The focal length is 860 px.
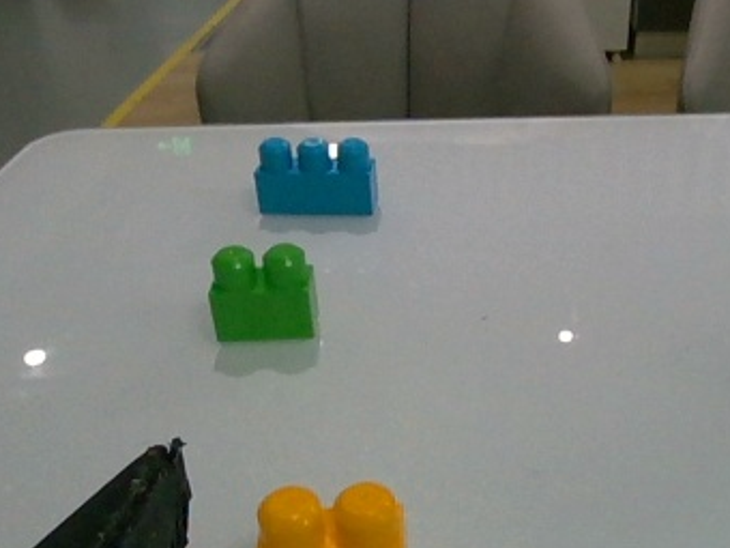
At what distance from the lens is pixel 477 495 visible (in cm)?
43.7

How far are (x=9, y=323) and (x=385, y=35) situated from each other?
0.56 meters

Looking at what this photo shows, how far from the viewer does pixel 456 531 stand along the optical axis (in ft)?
1.37

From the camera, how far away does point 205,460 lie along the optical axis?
0.48 metres

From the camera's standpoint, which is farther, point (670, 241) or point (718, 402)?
point (670, 241)

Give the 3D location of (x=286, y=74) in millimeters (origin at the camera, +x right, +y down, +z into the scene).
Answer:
(-89, -229, 988)

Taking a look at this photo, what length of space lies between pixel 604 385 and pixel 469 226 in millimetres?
220

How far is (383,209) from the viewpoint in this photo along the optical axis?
0.72 metres

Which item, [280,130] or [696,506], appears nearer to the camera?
[696,506]

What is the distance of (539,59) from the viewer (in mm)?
958

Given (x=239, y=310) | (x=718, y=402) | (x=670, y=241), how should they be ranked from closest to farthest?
(x=718, y=402) < (x=239, y=310) < (x=670, y=241)

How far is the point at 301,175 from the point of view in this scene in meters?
0.69

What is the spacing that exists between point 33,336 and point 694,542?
0.44 meters

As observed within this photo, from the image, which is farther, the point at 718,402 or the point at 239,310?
the point at 239,310

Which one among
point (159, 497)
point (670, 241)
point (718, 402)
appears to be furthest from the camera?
point (670, 241)

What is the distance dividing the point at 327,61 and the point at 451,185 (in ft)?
1.05

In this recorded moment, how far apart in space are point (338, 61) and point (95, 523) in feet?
3.14

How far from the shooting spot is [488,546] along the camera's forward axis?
408 millimetres

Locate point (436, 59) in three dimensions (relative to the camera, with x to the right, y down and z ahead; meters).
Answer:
(0.086, -0.254, 1.004)

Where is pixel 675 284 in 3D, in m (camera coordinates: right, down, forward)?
(0.220, 0.008, 0.593)

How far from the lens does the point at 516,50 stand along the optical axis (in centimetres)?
97.8

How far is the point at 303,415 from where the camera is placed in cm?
50.3

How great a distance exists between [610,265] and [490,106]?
43.5cm
